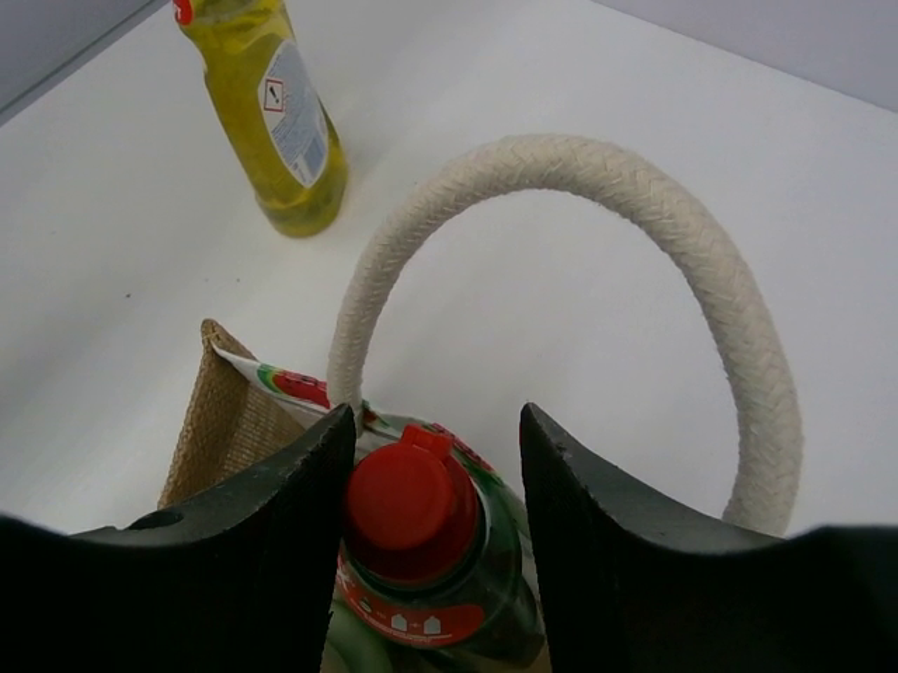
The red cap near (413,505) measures 1.1 inches across.
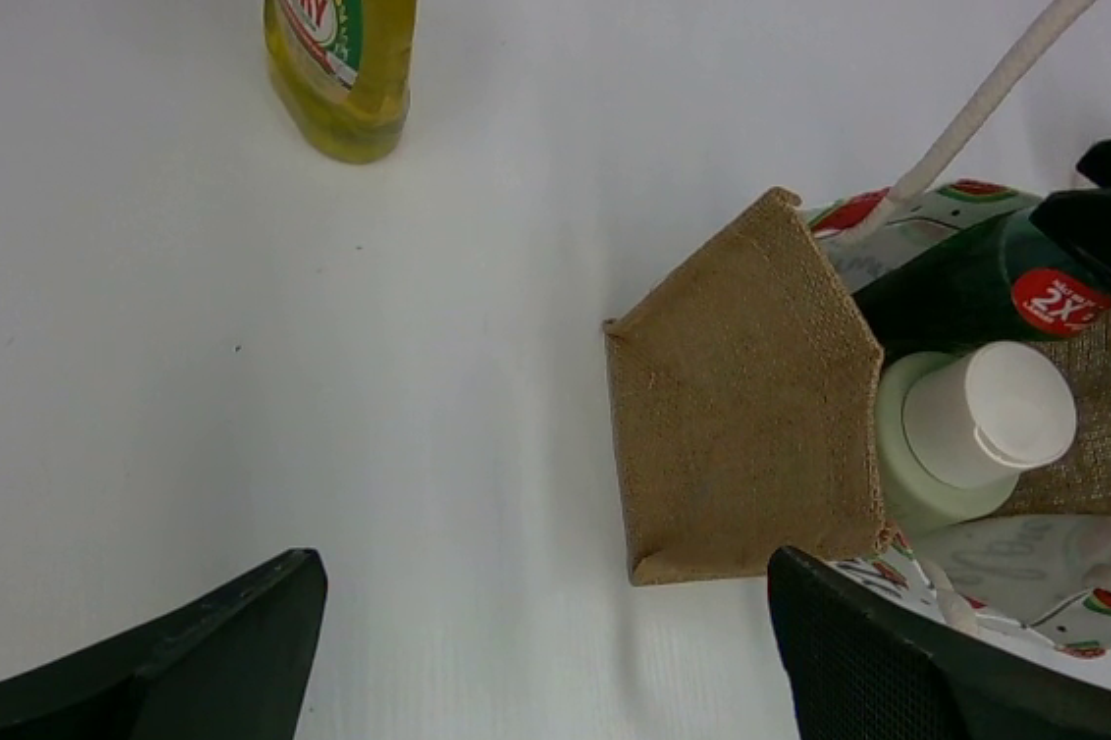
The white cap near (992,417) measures 2.3 inches across.
